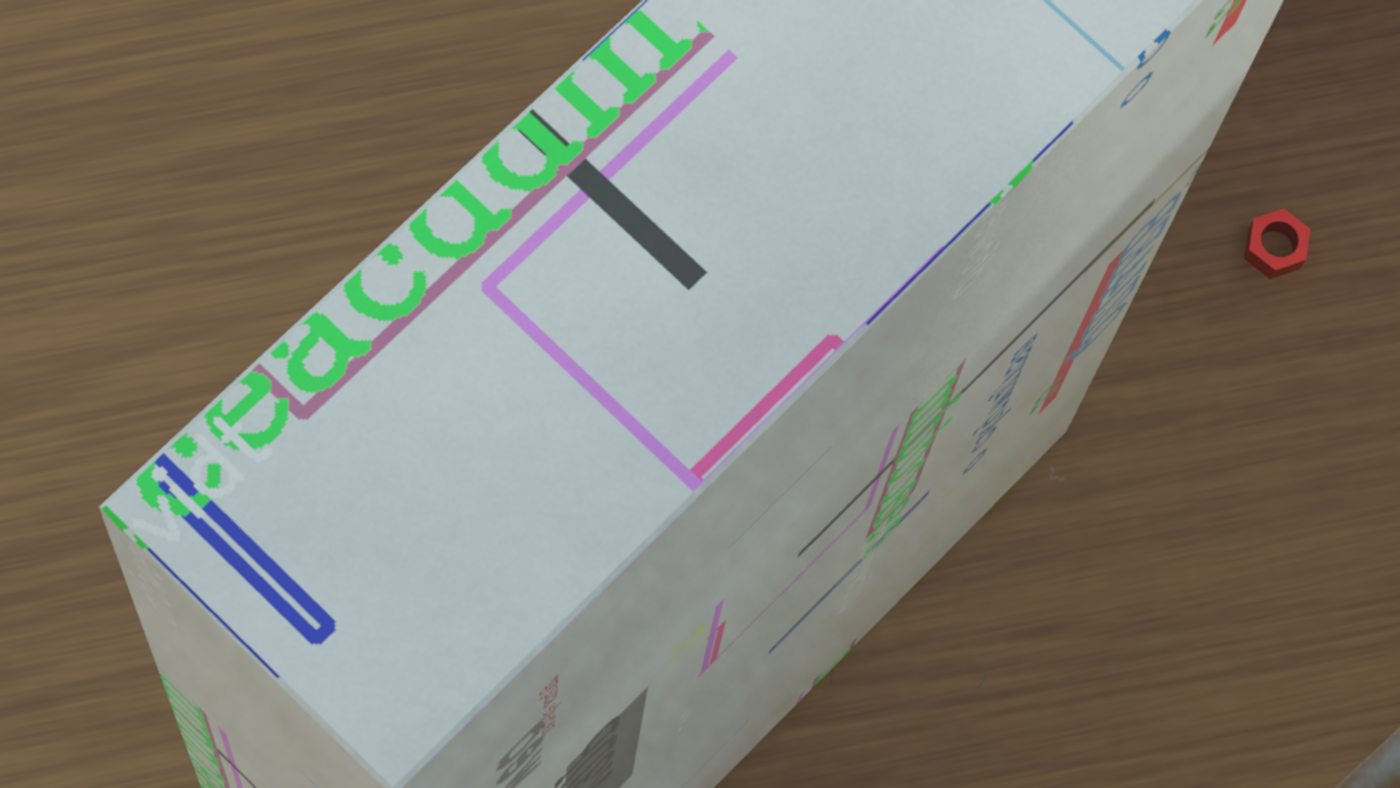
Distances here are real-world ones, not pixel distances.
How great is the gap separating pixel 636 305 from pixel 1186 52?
0.100 meters

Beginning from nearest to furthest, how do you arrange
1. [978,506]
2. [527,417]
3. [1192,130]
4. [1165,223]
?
1. [527,417]
2. [1192,130]
3. [1165,223]
4. [978,506]

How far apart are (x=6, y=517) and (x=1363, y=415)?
299 mm

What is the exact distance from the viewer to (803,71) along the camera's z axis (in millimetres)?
545

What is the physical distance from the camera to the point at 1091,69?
0.547m

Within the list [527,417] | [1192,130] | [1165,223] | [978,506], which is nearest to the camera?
[527,417]

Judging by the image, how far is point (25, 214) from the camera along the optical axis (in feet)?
2.793

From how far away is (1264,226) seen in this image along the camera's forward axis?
2.817ft

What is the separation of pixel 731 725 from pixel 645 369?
0.241 metres

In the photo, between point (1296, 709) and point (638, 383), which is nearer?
point (638, 383)

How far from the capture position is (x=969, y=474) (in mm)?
763

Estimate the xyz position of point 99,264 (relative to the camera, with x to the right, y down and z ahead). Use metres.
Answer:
(-0.133, -0.029, 0.849)

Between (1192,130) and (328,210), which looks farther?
(328,210)

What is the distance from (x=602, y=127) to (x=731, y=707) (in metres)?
0.221

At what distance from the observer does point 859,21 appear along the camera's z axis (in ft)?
1.797

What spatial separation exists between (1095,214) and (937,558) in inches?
8.46

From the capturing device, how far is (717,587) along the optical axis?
1.985 ft

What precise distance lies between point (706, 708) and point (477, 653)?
195 millimetres

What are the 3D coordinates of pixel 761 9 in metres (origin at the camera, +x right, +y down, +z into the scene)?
(0.009, -0.055, 0.547)

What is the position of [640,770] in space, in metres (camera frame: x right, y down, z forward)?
(-0.011, 0.069, 0.700)

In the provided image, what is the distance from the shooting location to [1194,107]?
62.7cm

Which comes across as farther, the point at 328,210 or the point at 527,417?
the point at 328,210

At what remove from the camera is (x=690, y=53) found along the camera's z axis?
1.787 ft
